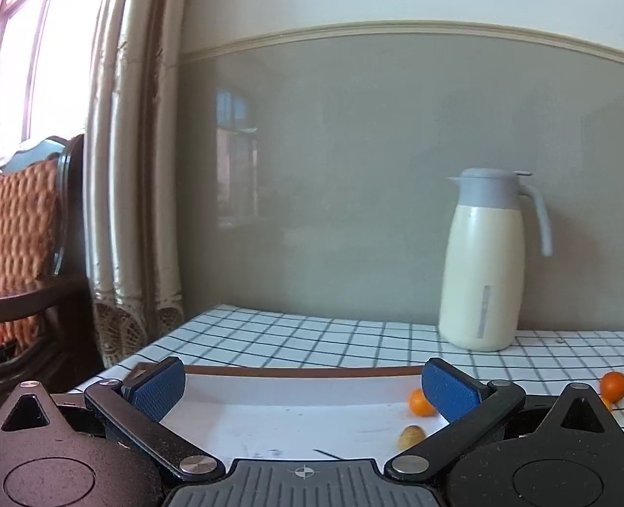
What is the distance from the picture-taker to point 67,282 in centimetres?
64.8

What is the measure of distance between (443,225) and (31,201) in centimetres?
95.6

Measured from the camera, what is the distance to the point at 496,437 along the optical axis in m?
0.073

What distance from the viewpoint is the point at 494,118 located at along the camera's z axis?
568mm

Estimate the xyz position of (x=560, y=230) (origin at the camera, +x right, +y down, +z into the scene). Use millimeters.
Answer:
(461, -49, 556)

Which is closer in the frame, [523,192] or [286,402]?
[286,402]

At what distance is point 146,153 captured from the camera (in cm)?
65.8

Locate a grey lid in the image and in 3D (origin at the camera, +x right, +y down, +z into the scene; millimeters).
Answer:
(488, 191), at (259, -94, 481)

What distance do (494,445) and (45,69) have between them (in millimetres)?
1662

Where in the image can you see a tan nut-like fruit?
(411, 436)

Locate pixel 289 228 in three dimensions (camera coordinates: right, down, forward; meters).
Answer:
(-0.044, -0.049, 0.700)

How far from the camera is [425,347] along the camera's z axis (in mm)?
529

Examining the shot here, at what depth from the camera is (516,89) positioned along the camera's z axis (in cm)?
54.5

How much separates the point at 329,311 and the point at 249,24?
643mm

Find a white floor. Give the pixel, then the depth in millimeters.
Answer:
[285, 411], 358 millimeters

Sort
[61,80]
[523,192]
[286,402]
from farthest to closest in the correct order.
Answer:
[61,80] → [523,192] → [286,402]

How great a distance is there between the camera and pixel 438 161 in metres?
0.608

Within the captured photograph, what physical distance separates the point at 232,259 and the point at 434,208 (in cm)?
41.5

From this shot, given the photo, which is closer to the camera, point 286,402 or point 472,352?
point 286,402

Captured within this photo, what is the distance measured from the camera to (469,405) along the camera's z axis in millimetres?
99
